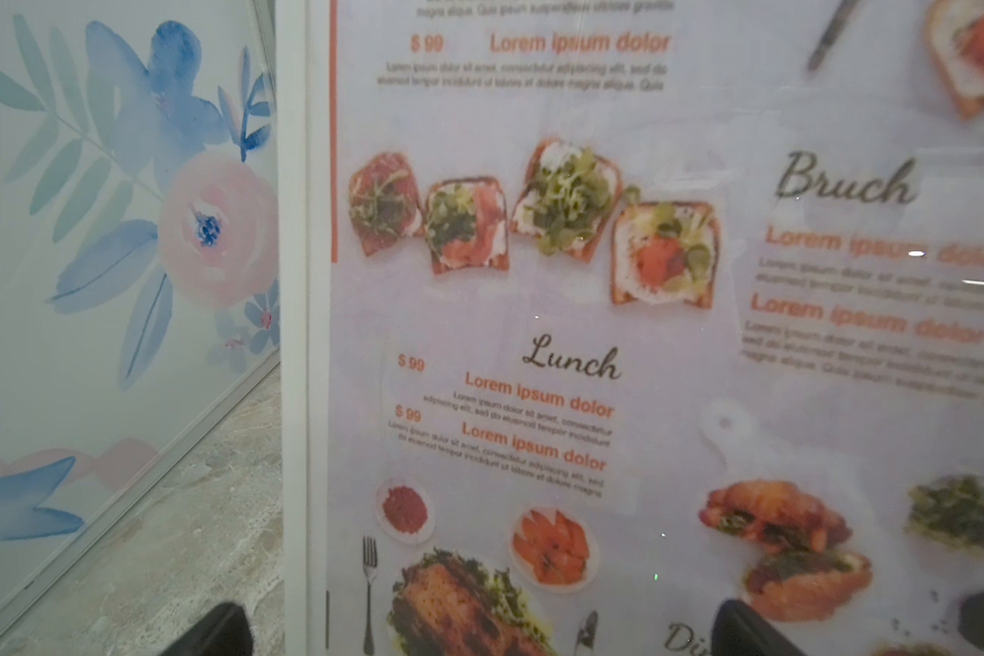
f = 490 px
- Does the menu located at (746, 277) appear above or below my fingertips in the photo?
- above
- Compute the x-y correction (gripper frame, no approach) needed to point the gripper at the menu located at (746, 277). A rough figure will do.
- 6 cm to the right, then 5 cm up
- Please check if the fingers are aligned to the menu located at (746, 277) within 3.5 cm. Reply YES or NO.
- NO
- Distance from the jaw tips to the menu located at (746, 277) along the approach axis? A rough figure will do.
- 4 cm
